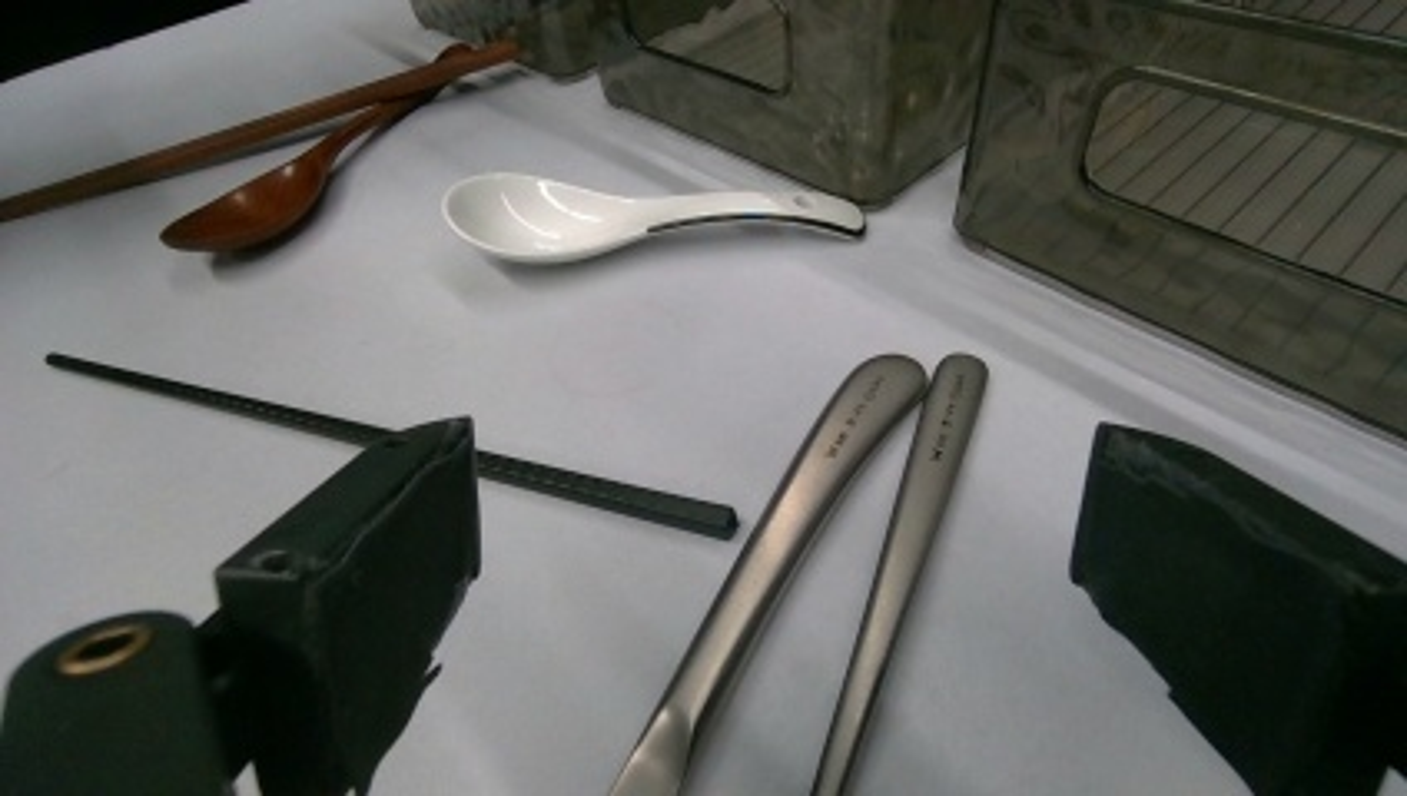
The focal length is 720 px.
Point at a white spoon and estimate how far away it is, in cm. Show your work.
Location: (582, 213)
Endpoints: (446, 218), (864, 218)
Size in pixels = 864 - 446 = 418 px
Physical size ≈ 13.3 cm
Distance from the camera = focal length · physical size / size in pixels = 720 · 13.3 / 418 = 22.9 cm
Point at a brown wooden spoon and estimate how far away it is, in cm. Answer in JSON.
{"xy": [263, 200], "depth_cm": 27.0}
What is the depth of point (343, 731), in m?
0.06
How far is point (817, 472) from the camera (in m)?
0.17
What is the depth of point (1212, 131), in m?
0.24
